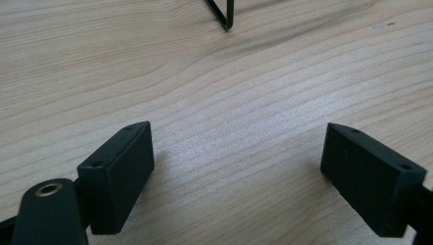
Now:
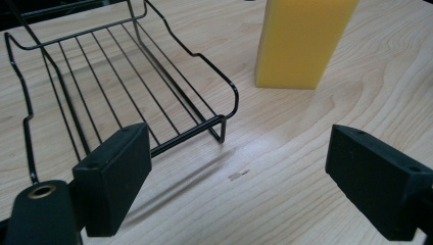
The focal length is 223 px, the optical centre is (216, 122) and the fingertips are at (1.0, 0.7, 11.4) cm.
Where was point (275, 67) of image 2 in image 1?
out of view
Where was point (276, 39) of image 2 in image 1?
out of view
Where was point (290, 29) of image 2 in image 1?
out of view
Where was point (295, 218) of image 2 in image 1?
out of view
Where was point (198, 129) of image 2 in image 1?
out of view
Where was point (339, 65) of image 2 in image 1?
out of view
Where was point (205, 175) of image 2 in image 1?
[338, 20]
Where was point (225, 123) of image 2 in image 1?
out of view
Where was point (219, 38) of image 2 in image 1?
out of view
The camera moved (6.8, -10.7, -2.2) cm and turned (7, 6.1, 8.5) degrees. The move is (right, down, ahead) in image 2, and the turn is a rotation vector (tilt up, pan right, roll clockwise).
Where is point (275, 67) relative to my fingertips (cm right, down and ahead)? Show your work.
Same point in image 1: out of view, so can't triangulate
Depth ≈ 22.9 cm
Right of the camera = (x − centre x) × depth ÷ focal length = (275 − 216) × 22.9 ÷ 223 = 6.1 cm
Down from the camera = (y − centre y) × depth ÷ focal length = (67 − 122) × 22.9 ÷ 223 = -5.6 cm
Offset = (right, down, depth) − fingertips = (6.1, -5.6, 22.9) − (1.0, 0.7, 11.4) = (5.1, -6.3, 11.5) cm
Would the fingertips close on that exact spot? no
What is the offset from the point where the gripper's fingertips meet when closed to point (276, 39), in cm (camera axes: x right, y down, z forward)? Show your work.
Same point in image 1: out of view, so can't triangulate
Depth ≈ 20.3 cm
Right of the camera = (x − centre x) × depth ÷ focal length = (276 − 216) × 20.3 ÷ 223 = 5.5 cm
Down from the camera = (y − centre y) × depth ÷ focal length = (39 − 122) × 20.3 ÷ 223 = -7.6 cm
Offset = (right, down, depth) − fingertips = (5.5, -7.6, 20.3) − (1.0, 0.7, 11.4) = (4.5, -8.3, 8.9) cm
Would the fingertips close on that exact spot? no
